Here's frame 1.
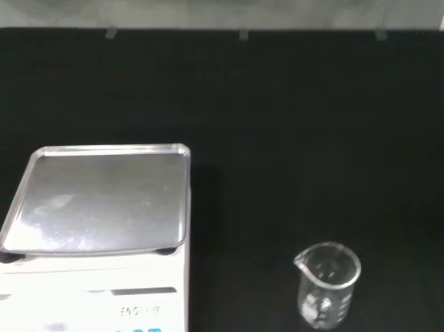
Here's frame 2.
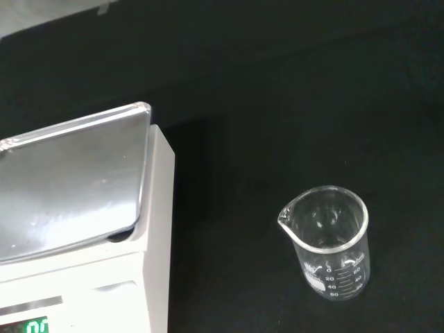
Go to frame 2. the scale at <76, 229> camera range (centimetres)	34.6
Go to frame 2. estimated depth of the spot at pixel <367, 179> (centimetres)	38.0
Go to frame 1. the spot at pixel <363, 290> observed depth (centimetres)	52.3
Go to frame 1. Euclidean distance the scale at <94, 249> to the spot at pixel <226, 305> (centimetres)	14.7
